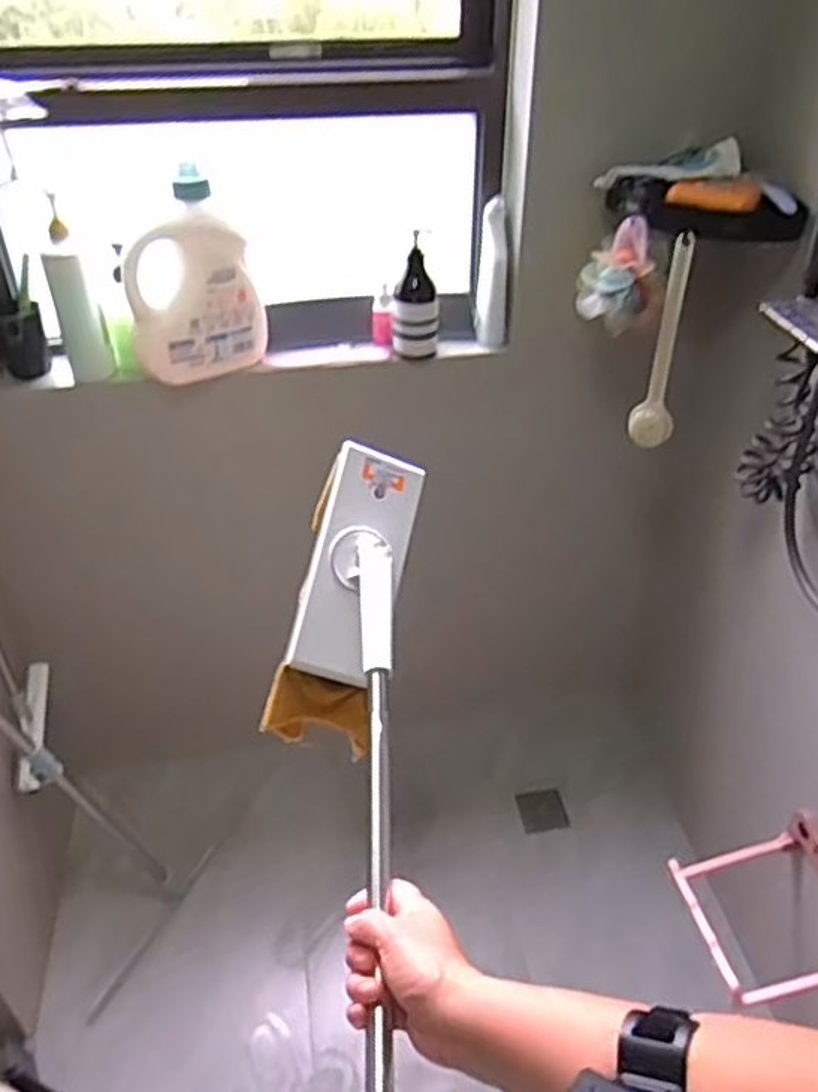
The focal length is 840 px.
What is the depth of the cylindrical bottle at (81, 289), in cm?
129.1
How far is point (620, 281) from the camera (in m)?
1.240
